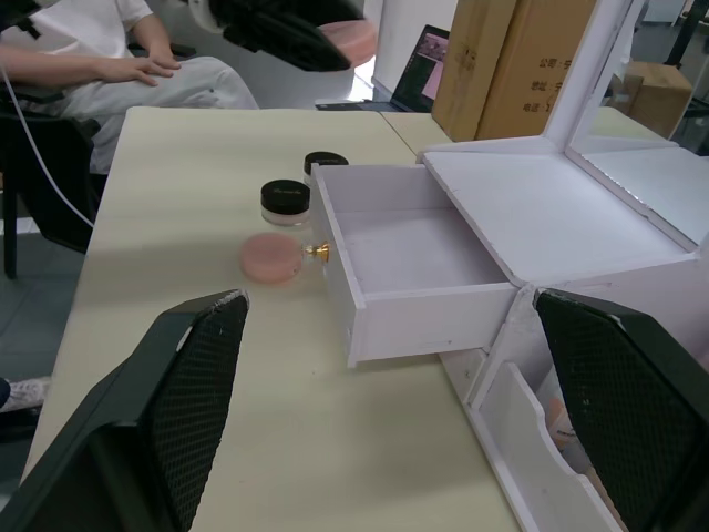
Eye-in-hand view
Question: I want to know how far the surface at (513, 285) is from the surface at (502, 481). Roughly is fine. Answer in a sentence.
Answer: The actual distance between the surface at (513, 285) and the surface at (502, 481) is close to 0.12 m.

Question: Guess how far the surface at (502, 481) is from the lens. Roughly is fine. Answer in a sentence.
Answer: The surface at (502, 481) has a depth from the camera of 0.25 m.

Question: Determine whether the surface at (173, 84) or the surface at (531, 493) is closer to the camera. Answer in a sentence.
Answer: Looking at the surface at (173, 84) and the surface at (531, 493), what sits nearer the lens is the surface at (531, 493).

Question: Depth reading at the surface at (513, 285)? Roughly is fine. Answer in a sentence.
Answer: From the viewpoint of this photo, the surface at (513, 285) is 0.23 m away.

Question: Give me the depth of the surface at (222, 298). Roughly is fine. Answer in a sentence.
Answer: The surface at (222, 298) has a depth from the camera of 0.08 m.

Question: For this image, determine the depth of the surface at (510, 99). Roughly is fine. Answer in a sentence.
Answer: The camera's distance to the surface at (510, 99) comes out to 0.60 m.

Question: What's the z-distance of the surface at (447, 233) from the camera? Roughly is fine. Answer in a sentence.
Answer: Relative to the camera, the surface at (447, 233) sits at a depth of 0.33 m.

